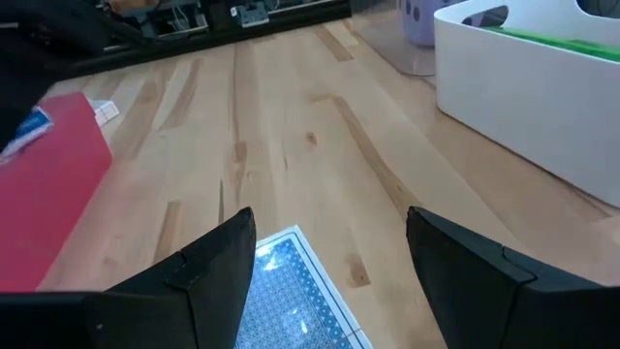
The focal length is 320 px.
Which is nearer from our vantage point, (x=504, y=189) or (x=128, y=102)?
(x=504, y=189)

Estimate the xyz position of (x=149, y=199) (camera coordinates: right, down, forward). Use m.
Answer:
(-0.131, 0.020, 0.260)

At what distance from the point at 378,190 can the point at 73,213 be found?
23.6 centimetres

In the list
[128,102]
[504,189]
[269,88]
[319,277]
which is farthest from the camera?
[128,102]

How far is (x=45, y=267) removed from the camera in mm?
208

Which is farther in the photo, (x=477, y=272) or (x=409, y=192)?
(x=409, y=192)

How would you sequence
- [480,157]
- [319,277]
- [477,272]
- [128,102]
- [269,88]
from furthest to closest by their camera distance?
[128,102] > [269,88] > [480,157] > [319,277] > [477,272]

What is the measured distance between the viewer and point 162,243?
221 millimetres

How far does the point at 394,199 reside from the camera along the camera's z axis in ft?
0.72

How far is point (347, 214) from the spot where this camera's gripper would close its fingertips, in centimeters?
10.8

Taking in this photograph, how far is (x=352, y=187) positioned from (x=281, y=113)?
5.50 inches

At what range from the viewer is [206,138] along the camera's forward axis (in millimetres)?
323

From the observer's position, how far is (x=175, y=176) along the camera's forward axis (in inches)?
10.96

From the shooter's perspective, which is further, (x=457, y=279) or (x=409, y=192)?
(x=409, y=192)

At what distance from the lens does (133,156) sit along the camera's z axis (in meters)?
0.32

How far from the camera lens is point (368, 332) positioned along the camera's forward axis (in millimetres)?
155

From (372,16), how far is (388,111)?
20.0 cm

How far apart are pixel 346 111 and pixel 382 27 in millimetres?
173

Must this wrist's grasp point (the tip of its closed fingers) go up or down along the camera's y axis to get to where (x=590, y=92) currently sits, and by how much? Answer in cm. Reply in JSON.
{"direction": "up", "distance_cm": 6.2}

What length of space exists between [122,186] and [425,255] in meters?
0.27

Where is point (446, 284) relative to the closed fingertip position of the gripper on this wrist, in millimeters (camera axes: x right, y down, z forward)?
(26, 10, -26)

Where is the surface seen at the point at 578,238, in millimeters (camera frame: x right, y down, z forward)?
(152, 36, 176)

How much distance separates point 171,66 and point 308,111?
314mm

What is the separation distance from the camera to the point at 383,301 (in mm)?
166

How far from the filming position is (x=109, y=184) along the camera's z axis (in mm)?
284

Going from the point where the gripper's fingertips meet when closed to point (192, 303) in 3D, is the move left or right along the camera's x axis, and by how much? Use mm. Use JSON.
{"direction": "left", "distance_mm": 32}

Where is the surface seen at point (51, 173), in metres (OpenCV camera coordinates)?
(-0.183, -0.001, 0.224)
